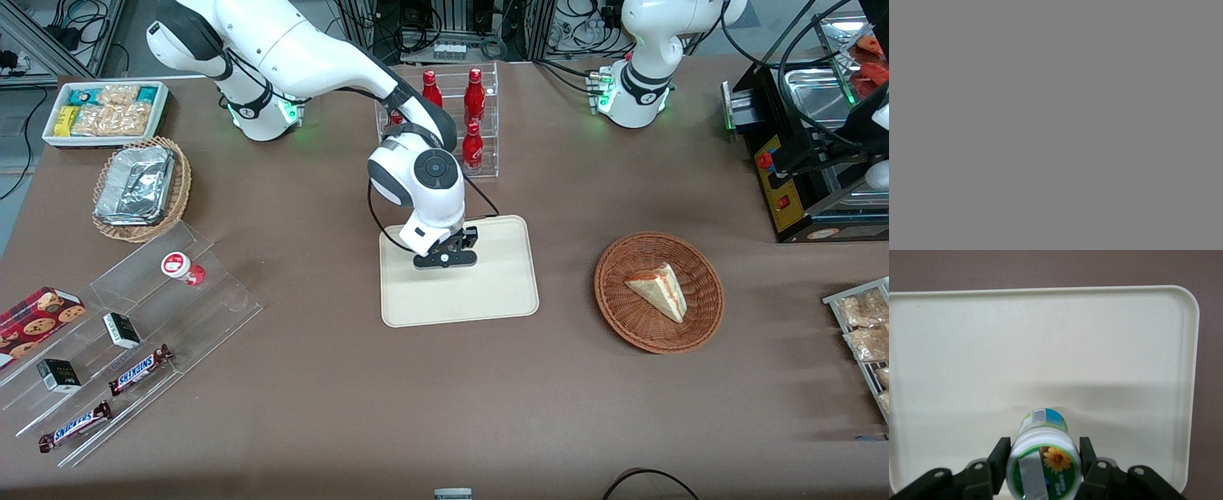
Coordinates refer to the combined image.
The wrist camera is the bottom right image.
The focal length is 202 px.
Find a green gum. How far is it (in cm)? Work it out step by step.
Location: (1042, 460)
Opposite edges: (1009, 454), (1078, 454)
Size in pixels = 1078 − 1009 = 69 px
Physical size ≈ 4.6 cm
Depth = focal length × physical size ÷ size in pixels = 202 × 4.6 ÷ 69 = 13.5 cm
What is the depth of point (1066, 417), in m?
0.256
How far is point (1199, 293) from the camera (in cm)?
23.5
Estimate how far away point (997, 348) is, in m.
0.247
